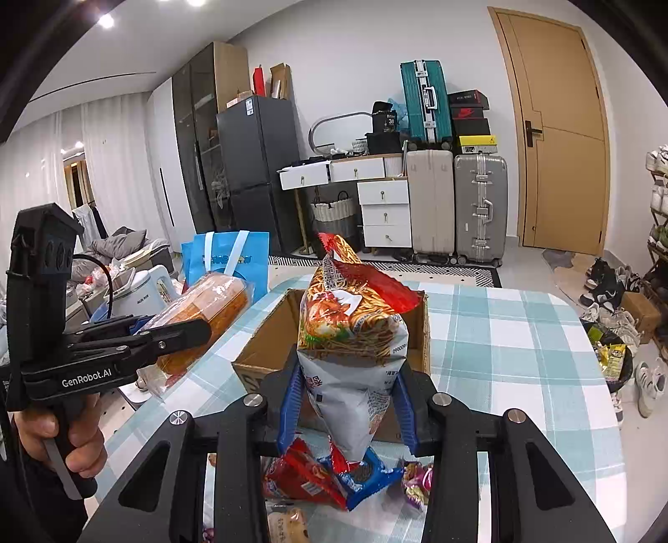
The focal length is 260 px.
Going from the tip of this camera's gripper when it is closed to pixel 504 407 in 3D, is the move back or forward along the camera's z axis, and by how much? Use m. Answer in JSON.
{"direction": "forward", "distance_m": 0.164}

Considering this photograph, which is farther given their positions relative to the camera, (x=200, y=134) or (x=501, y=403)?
(x=200, y=134)

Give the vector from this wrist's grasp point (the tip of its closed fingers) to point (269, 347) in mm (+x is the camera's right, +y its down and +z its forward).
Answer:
(-117, 52, 237)

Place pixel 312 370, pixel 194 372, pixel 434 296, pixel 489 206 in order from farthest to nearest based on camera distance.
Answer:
pixel 489 206
pixel 434 296
pixel 194 372
pixel 312 370

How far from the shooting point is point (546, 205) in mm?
1803

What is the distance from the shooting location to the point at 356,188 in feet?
7.338

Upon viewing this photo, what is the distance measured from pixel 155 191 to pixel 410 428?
4.677 m

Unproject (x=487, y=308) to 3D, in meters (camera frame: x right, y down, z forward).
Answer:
(0.315, 0.044, 0.513)

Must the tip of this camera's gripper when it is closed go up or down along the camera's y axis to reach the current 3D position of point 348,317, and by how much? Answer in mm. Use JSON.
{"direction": "up", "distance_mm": 27}

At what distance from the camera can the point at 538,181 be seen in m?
1.736

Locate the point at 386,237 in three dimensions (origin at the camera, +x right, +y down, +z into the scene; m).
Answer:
(0.349, -0.450, 2.193)

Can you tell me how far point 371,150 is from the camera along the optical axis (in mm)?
1847

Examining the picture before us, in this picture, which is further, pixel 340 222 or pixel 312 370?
pixel 340 222

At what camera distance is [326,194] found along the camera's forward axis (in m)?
2.339

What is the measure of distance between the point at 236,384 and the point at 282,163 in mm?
2369

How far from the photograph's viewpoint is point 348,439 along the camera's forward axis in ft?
0.339

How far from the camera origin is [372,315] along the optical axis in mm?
85

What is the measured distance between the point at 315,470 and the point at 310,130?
2.749 meters

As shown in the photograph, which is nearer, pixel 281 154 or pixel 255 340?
pixel 255 340

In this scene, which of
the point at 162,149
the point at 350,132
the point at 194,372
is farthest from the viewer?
the point at 162,149

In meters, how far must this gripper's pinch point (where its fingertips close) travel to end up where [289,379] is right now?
0.046

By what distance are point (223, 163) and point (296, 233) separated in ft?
3.804

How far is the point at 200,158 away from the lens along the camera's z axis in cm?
253.0

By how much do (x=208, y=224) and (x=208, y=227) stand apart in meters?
0.047

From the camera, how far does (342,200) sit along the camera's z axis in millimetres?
2200

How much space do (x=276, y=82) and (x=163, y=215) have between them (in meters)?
2.725

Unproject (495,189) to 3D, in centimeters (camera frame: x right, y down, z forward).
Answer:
(110.4, -73.8, 156.7)
